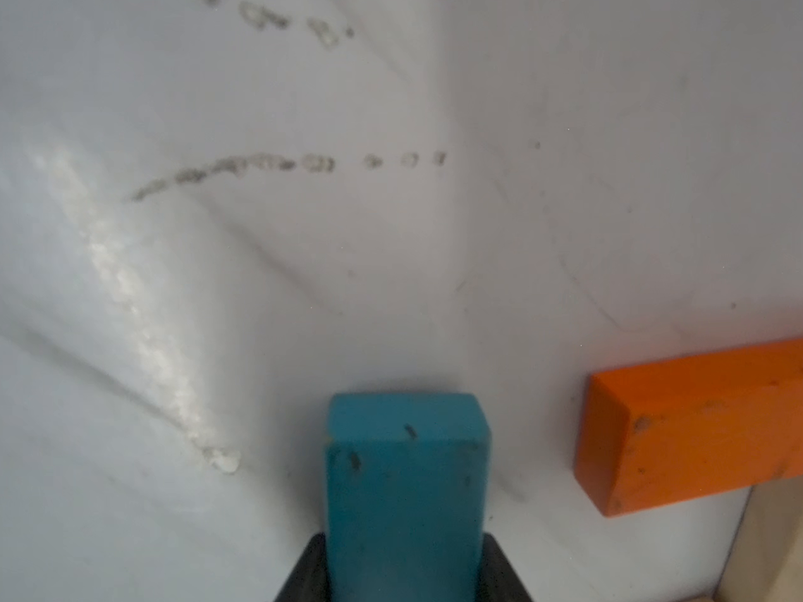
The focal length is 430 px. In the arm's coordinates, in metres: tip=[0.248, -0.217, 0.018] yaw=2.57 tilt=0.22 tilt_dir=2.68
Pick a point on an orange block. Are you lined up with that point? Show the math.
Orange block: pixel (712, 422)
Going straight down, the gripper lands at: (402, 560)
Offset right in the picture ≈ 0.064 m
Offset up in the picture ≈ 0.030 m
Picture right, in the arm's axes = (cos(yaw), sin(yaw)) = (cos(2.57), sin(2.57)) = (-0.841, 0.541)
Picture up, in the arm's axes = (-sin(yaw), cos(yaw)) = (-0.541, -0.841)
Move = offset right × picture right + offset up × picture up = 0.064 × (-0.841, 0.541) + 0.030 × (-0.541, -0.841) = (-0.070, 0.009) m
New position = tip + move = (0.248, -0.217) + (-0.070, 0.009) = (0.178, -0.208) m
Distance to move = √((-0.070)² + 0.009²) = 0.071 m
Lined up (within 0.02 m)? 0.071 ≥ 0.02, so no
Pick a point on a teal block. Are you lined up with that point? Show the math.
Teal block: pixel (409, 444)
Going straight down, the gripper lands at: (402, 560)
Offset right in the picture ≈ 0.000 m
Offset up in the picture ≈ 0.038 m
Picture right, in the arm's axes = (cos(yaw), sin(yaw)) = (cos(2.57), sin(2.57)) = (-0.841, 0.541)
Picture up, in the arm's axes = (-sin(yaw), cos(yaw)) = (-0.541, -0.841)
Move = offset right × picture right + offset up × picture up = 0.000 × (-0.841, 0.541) + 0.038 × (-0.541, -0.841) = (-0.021, -0.032) m
New position = tip + move = (0.248, -0.217) + (-0.021, -0.032) = (0.227, -0.249) m
Distance to move = √((-0.021)² + (-0.032)²) = 0.038 m
Lined up (within 0.02 m)? 0.038 ≥ 0.02, so no
